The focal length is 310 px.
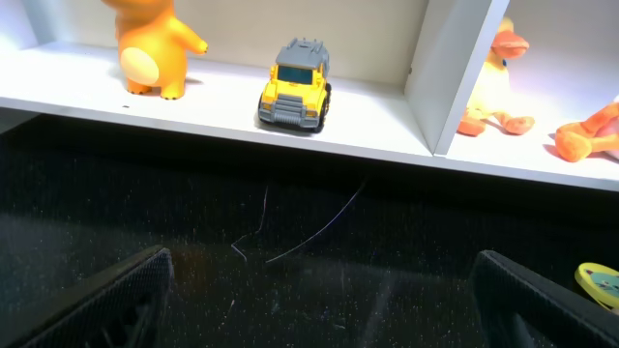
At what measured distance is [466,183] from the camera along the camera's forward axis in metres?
0.430

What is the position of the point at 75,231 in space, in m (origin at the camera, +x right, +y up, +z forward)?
(-0.214, -0.054, 0.293)

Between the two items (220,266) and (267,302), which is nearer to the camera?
(267,302)

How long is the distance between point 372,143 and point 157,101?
0.226 meters

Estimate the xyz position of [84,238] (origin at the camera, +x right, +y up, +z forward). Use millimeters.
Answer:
(-202, -59, 287)

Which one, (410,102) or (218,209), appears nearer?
(218,209)

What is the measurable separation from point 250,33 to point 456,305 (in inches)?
15.94

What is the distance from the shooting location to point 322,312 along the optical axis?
9.85 inches

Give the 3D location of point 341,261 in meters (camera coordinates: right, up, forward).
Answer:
(0.037, -0.082, 0.295)

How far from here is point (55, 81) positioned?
34.5 centimetres

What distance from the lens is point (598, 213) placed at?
0.401 m

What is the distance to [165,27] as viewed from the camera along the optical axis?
299 mm

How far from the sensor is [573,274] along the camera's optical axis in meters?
0.309

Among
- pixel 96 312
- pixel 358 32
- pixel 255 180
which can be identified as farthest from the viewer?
pixel 358 32

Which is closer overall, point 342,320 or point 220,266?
point 342,320

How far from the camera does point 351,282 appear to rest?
0.276 m

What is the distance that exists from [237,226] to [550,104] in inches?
16.42

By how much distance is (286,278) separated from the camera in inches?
10.77

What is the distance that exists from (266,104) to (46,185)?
267 mm

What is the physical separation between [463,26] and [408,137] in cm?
10.7

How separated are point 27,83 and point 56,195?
12.5 centimetres

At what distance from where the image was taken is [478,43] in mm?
235

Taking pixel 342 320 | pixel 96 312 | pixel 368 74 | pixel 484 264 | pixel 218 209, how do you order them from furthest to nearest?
pixel 368 74 > pixel 218 209 > pixel 342 320 > pixel 484 264 > pixel 96 312
